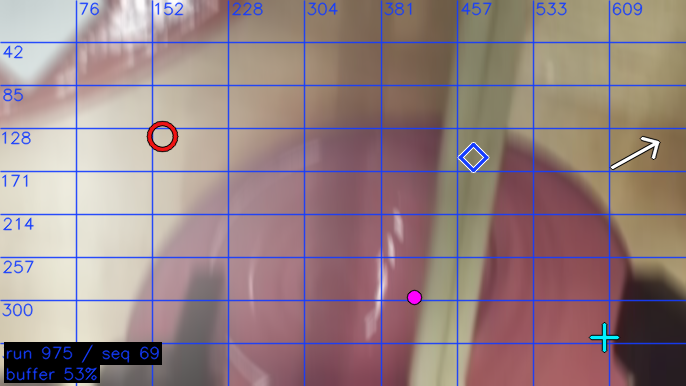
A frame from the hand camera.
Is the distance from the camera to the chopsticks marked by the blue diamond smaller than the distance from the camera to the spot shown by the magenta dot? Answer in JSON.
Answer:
{"value": true}
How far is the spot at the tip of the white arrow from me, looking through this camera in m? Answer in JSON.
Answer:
{"value_m": 0.207}
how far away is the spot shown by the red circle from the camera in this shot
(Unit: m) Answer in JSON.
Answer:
{"value_m": 0.185}
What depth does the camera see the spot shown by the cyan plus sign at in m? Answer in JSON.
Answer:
{"value_m": 0.216}
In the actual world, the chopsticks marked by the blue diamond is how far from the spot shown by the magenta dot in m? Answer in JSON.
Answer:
{"value_m": 0.075}
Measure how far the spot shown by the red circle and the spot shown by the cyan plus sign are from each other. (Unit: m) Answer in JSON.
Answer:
{"value_m": 0.140}
